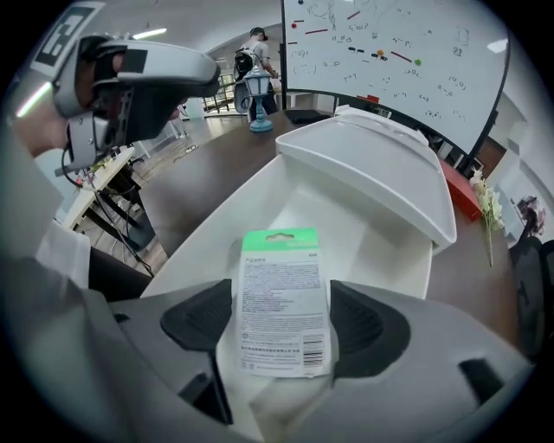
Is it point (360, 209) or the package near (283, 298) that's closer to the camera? package near (283, 298)
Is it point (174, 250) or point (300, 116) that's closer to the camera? point (174, 250)
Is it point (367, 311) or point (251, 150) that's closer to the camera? point (367, 311)
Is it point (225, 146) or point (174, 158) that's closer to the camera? point (225, 146)
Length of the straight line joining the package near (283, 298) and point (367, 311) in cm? 6.3
